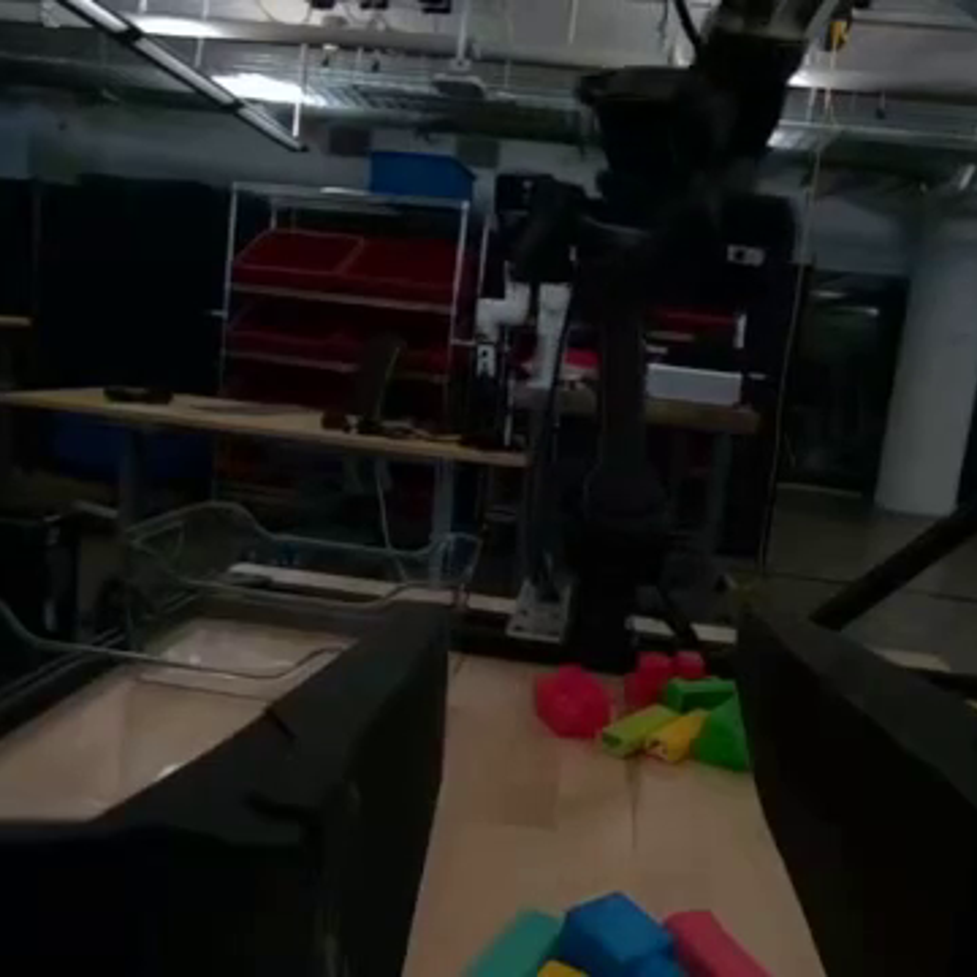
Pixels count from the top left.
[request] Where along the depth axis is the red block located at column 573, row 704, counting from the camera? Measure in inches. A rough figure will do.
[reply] 25 inches
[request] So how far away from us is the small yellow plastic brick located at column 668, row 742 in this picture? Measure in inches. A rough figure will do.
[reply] 24 inches
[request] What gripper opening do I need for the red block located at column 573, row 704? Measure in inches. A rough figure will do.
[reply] 2 inches
